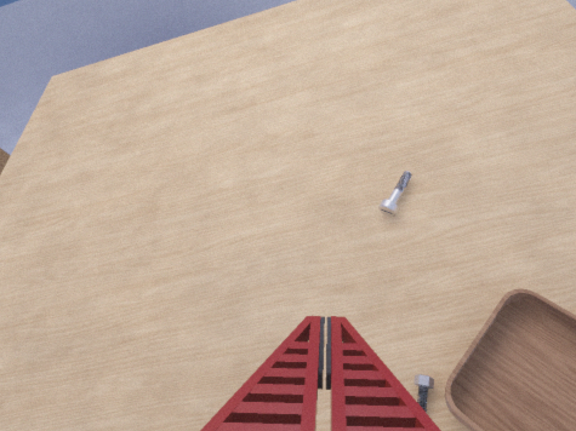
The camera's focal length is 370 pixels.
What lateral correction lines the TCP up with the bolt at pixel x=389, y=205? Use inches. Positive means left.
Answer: -2.3
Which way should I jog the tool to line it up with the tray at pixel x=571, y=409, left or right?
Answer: right
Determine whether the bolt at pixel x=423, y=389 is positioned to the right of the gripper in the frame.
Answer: Yes.
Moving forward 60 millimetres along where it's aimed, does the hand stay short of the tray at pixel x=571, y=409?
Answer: Yes.
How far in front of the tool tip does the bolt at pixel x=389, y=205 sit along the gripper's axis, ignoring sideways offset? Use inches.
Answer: 9.8
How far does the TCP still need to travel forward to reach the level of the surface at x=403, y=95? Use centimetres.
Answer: 39.6
